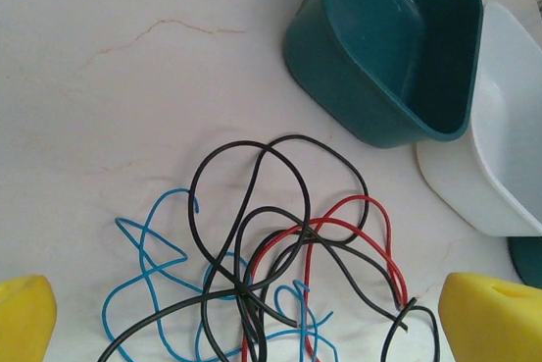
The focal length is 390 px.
Is the faint hairline crack at (164,21) in the direction the gripper goes when it moves left in the camera image?
A. no B. yes
Answer:
B
If an object at the centre and the faint hairline crack at (164,21) were listed from left to right, would the faint hairline crack at (164,21) be listed after or before the centre object?
A. before B. after
Answer:
A
